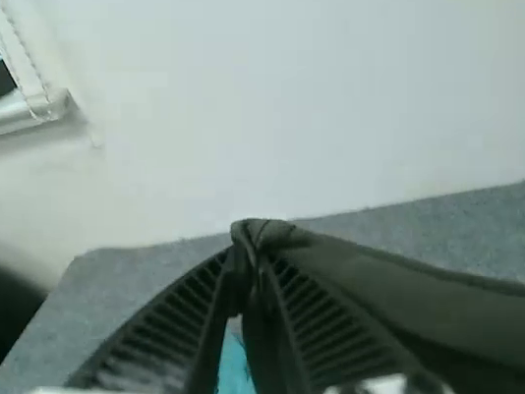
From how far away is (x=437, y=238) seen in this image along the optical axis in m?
0.564

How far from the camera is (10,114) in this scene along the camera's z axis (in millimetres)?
559

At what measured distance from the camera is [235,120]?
58.2cm

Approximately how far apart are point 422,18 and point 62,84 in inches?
17.36

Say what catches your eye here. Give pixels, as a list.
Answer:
- olive shirt (396, 285)

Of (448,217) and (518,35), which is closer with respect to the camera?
(518,35)

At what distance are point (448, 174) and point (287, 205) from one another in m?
0.231

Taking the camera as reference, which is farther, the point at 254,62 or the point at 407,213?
the point at 407,213

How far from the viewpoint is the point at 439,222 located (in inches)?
23.18

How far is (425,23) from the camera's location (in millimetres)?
503

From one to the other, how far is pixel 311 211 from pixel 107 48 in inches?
13.76

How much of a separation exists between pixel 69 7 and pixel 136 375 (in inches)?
20.85

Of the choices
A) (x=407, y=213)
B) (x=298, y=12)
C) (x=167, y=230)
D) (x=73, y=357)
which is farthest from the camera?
(x=167, y=230)

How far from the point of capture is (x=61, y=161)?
62.4 cm

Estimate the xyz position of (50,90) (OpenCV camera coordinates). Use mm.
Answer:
(-262, -133, 558)

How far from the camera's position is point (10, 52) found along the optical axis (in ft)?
1.720

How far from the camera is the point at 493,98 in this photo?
0.550 metres

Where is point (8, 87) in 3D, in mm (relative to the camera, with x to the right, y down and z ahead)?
(-332, -143, 590)
